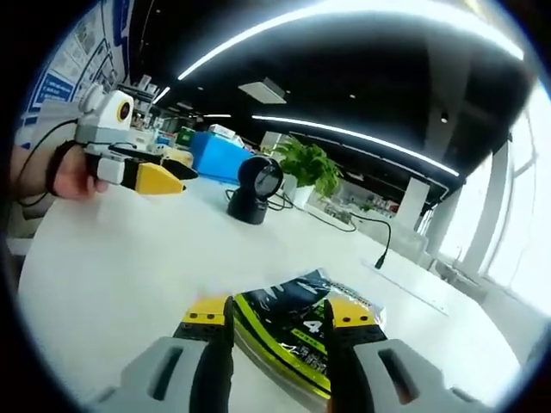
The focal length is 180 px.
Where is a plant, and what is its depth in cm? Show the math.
Pixel: (306, 163)
Edge pixels: (286, 141), (332, 193)
Size in pixels = √((332 − 286)² + (193 − 141)²) = 69 px
Physical size ≈ 32.9 cm
Depth = focal length × physical size ÷ size in pixels = 180 × 32.9 ÷ 69 = 85.8 cm
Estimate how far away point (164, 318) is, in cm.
9.0
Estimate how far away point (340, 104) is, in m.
3.01
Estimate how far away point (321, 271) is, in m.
0.24
